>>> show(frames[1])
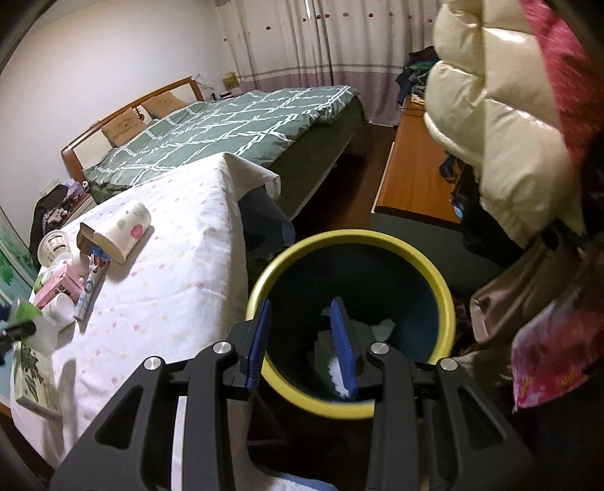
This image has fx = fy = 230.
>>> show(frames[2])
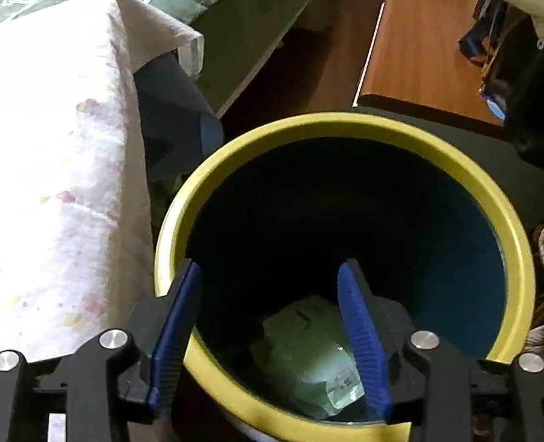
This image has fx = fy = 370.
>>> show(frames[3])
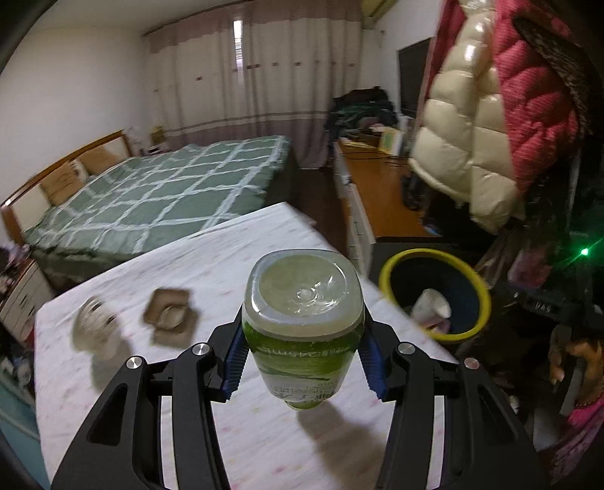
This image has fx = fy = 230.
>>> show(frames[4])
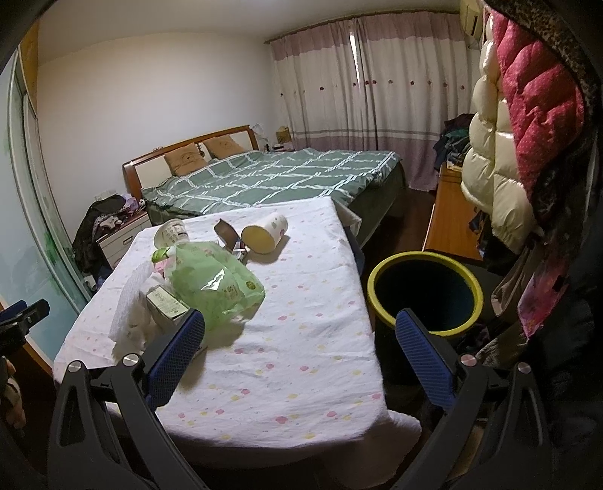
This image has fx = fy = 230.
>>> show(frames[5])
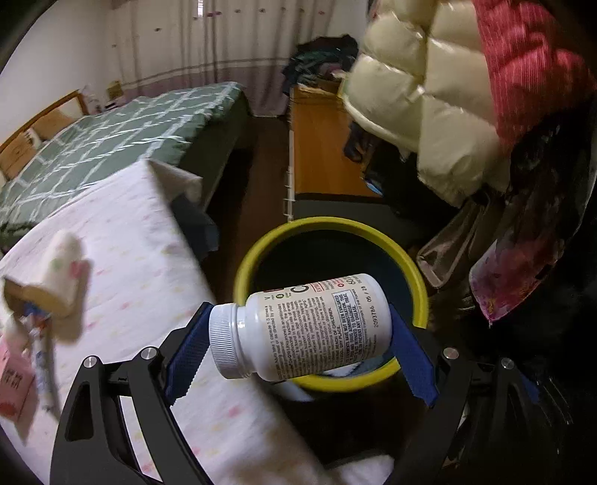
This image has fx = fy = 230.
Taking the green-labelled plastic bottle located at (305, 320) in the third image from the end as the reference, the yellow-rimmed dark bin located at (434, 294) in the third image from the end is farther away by 38.7 cm.
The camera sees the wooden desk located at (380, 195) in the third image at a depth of 100.1 cm.
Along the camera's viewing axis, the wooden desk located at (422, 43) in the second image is 62.5 cm out.
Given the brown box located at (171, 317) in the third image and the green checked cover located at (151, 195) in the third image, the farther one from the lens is the green checked cover.
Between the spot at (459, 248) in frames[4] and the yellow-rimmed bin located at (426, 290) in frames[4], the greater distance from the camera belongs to the spot at (459, 248) in frames[4].
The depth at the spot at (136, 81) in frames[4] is 161.6 cm.
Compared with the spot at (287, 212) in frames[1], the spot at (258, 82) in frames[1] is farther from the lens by 153.7 cm.
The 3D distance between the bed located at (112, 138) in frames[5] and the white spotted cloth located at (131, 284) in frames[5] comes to 136.8 cm.
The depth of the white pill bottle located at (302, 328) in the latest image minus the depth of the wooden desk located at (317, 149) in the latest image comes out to -67.5 cm.
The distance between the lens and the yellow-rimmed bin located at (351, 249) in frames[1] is 32.2 cm.
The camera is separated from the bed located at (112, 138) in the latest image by 93.0 cm.
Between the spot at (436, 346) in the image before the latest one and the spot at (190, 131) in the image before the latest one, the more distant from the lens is the spot at (190, 131) in the image before the latest one.
